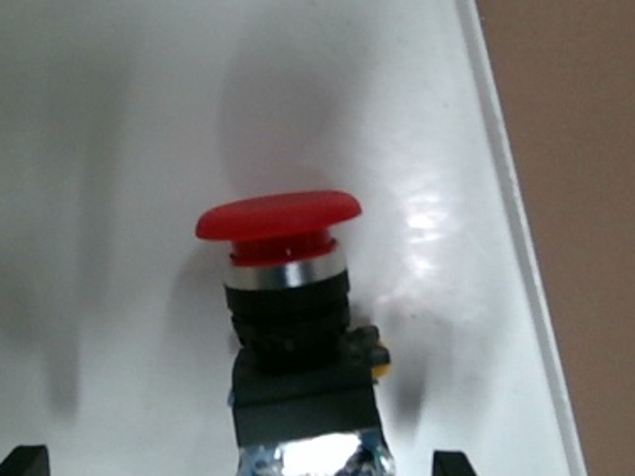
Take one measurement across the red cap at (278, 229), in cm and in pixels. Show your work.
Actual size ~ 3.3 cm
Opposite edges: (205, 240), (348, 219)
Apparent size = sqrt((348 - 205)**2 + (240 - 219)**2) = 145 px
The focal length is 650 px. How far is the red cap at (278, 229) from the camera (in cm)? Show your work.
Depth = focal length * actual size / apparent size = 650 * 3.3 / 145 = 14.8 cm
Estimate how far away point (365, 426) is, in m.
0.147
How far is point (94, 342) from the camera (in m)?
0.176
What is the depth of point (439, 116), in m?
0.167
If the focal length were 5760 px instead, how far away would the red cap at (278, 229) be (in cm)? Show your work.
Depth = focal length * actual size / apparent size = 5760 * 3.3 / 145 = 131.1 cm
